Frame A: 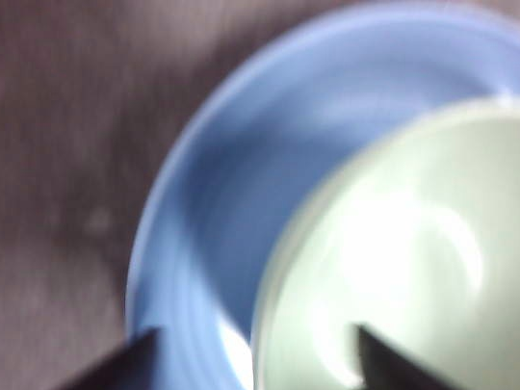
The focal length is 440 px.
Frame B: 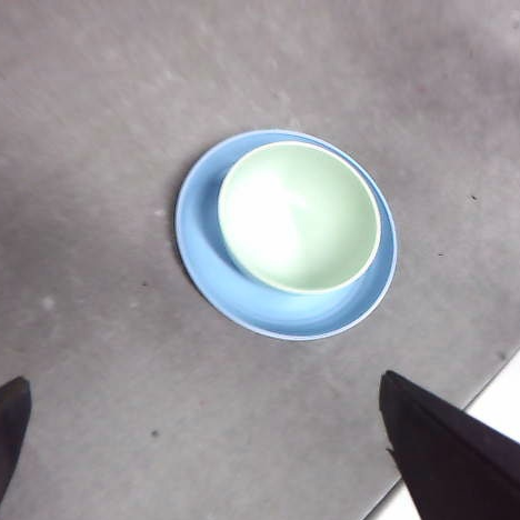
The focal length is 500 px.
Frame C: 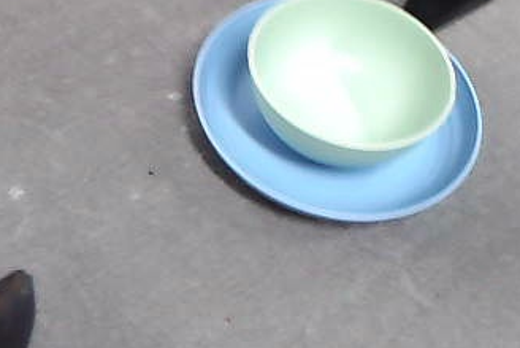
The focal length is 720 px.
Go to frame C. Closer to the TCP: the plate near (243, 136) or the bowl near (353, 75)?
plate

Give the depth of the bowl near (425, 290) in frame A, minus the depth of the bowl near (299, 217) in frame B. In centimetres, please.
-29.4

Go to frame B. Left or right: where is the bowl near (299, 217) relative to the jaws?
right

